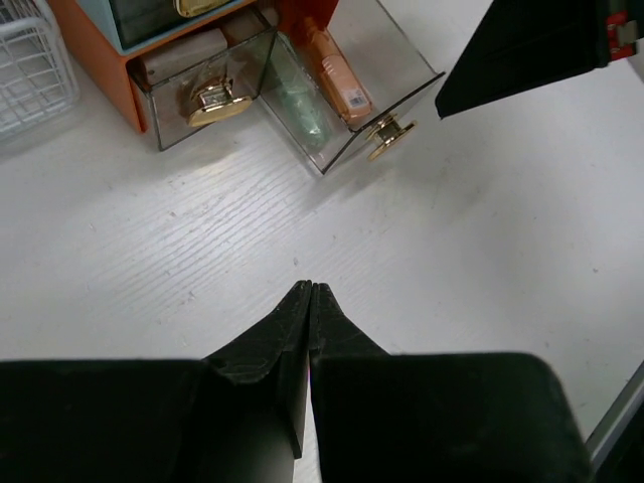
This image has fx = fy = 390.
Input: What distance is the desk at (483, 262) from the camera at?
Options: 150 mm | 307 mm
Output: 307 mm
Input: What is the distance between the camera and pixel (60, 207)?
Options: 112 mm | 225 mm | 28 mm | 56 mm
Output: 225 mm
Input: the camera and pixel (336, 49) less than 540 mm apart?
Options: No | Yes
Output: Yes
Input: Estimate depth: pixel (248, 279).
Options: 110 mm | 73 mm | 165 mm | 249 mm
Output: 249 mm
Input: Estimate depth: pixel (599, 226).
Options: 356 mm | 533 mm | 237 mm
Output: 356 mm
